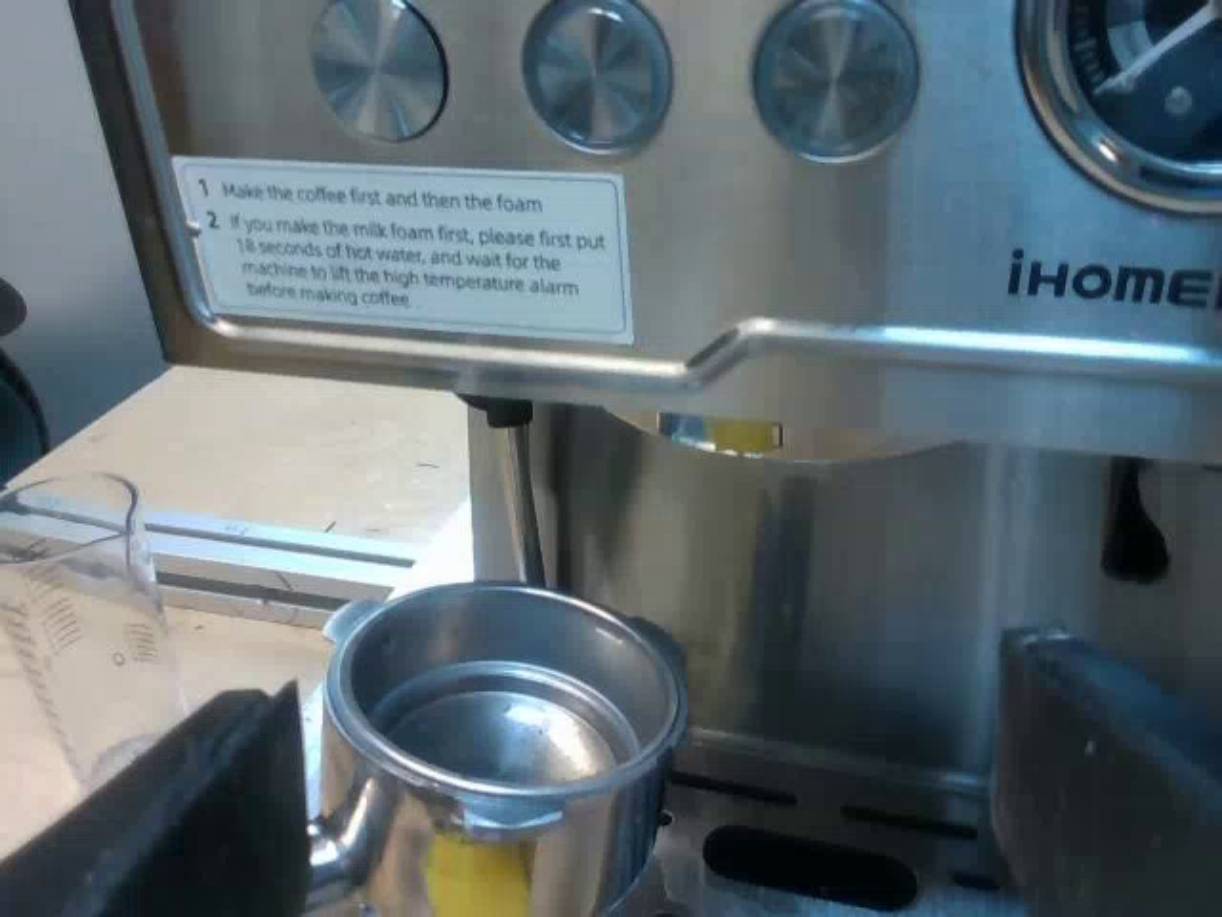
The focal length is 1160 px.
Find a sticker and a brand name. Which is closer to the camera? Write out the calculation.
Sticker: pixel (401, 245), depth ≈ 17.1 cm
Brand name: pixel (1117, 283), depth ≈ 14.6 cm
Comparison: 14.6 < 17.1
Answer: brand name
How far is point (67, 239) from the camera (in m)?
1.118
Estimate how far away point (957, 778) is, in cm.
33.3
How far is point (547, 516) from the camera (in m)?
0.328
